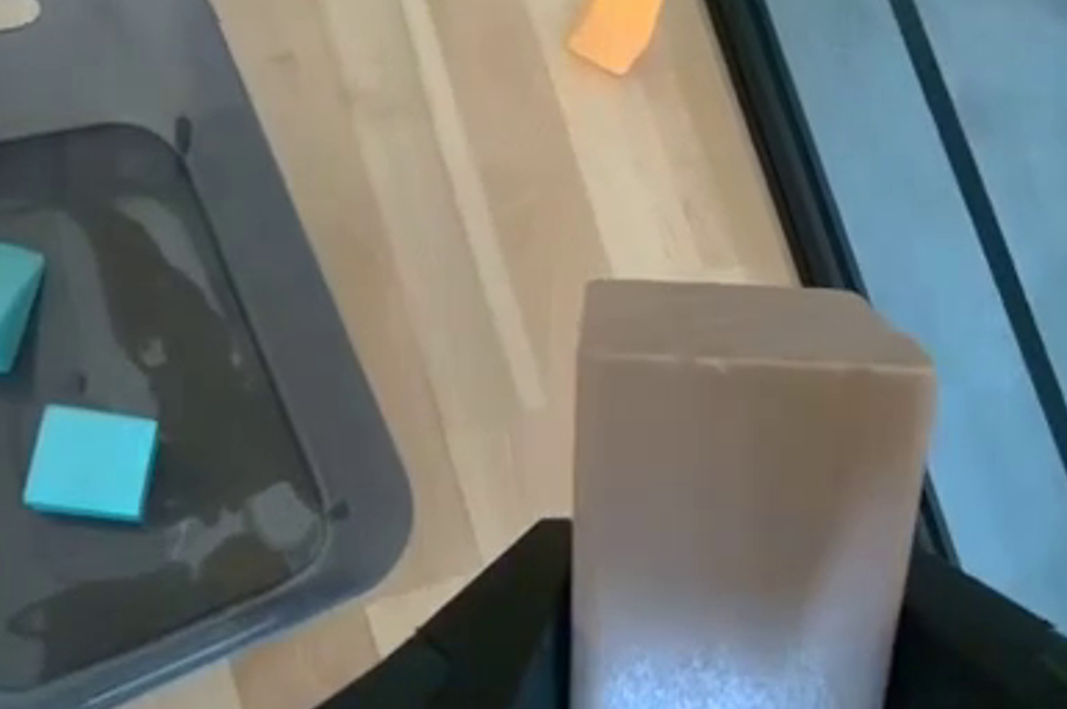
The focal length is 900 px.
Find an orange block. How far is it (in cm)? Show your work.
Pixel: (613, 31)
Endpoints: (589, 3), (653, 35)
Span in pixels = √((653 − 589)² + (35 − 3)²) = 72 px
True span ≈ 3.1 cm
Depth = focal length × true span / span in pixels = 900 × 3.1 / 72 = 38.8 cm
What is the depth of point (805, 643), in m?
0.08
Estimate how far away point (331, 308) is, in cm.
32.6
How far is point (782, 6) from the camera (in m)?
1.69
